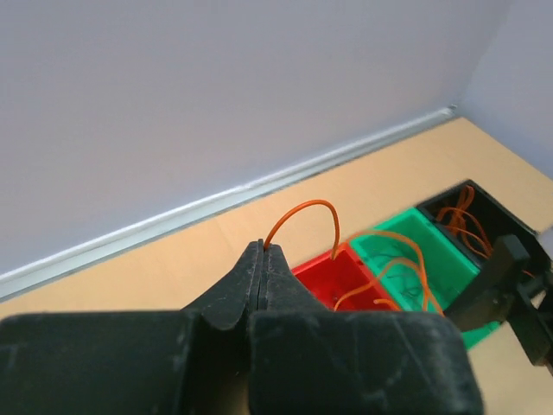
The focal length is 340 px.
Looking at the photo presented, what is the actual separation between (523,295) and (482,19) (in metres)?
0.57

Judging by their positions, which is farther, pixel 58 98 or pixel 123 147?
pixel 123 147

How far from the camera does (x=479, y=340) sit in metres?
0.40

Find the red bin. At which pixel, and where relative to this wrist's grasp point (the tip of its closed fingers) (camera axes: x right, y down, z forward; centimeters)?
(321, 268), offset (6.0, 5.5, 28.0)

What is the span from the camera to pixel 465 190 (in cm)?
50.5

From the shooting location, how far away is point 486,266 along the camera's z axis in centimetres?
24.8

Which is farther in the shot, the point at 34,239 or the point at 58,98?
the point at 34,239

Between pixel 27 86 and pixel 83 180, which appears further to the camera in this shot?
pixel 83 180

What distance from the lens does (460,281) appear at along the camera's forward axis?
444mm

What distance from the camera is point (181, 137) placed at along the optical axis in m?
0.46

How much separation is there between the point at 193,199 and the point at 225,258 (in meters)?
0.12

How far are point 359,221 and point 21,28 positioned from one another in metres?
0.47

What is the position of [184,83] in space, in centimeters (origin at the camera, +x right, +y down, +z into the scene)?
(-11.3, -15.4, 40.1)

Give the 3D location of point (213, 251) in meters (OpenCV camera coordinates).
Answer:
(-0.097, 0.057, 0.502)

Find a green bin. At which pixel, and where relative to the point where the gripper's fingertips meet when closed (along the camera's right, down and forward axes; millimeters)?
[432,229], offset (215, 7, 309)

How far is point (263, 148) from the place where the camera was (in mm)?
557

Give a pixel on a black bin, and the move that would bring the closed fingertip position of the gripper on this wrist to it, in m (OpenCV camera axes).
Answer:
(479, 197), offset (0.308, -0.038, 0.355)

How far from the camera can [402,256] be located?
1.678 ft

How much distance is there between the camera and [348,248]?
16.98 inches

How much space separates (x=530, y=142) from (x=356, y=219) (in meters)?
0.42

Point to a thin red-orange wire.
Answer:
[302,205]
